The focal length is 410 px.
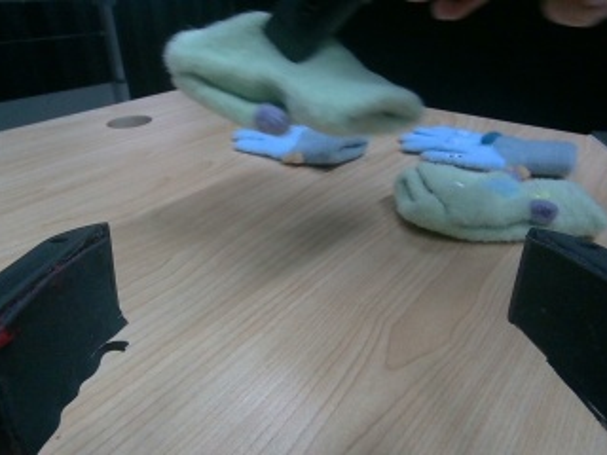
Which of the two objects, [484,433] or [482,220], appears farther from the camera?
[482,220]

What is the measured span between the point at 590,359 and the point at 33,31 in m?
1.79

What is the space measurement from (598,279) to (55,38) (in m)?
1.79

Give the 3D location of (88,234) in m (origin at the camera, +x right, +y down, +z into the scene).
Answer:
(-0.045, 0.001, 0.083)

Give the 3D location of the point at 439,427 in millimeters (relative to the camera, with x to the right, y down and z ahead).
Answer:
(47, 70, 146)

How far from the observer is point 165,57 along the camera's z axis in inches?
7.52

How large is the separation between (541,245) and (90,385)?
0.16 m

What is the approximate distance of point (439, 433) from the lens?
14.4 cm

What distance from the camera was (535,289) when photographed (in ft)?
0.27

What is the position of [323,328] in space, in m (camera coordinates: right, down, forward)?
(0.008, 0.045, 0.185)

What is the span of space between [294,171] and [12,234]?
0.20 m

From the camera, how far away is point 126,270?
21.7 cm

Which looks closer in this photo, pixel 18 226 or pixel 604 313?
pixel 604 313

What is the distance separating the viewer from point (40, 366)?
6.7cm

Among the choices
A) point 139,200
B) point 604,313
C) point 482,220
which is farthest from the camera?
point 139,200

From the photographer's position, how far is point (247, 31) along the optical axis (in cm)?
19.0

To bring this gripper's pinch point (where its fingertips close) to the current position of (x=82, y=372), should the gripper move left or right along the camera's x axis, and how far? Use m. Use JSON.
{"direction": "left", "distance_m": 0.046}

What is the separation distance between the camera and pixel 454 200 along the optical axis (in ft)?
0.80

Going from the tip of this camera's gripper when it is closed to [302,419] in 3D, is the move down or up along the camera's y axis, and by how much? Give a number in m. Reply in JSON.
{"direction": "down", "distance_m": 0.061}

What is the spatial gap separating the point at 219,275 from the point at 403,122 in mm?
118

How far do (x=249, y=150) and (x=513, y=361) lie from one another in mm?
263

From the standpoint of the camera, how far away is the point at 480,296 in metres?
0.21

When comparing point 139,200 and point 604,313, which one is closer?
point 604,313

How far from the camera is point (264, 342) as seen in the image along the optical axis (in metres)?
0.18

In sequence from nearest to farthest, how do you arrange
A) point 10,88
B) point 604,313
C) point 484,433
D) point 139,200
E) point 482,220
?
point 604,313
point 484,433
point 482,220
point 139,200
point 10,88

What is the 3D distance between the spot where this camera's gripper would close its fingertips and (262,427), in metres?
0.07

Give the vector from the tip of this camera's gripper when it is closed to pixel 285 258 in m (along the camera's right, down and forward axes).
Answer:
(-0.012, 0.010, 0.116)
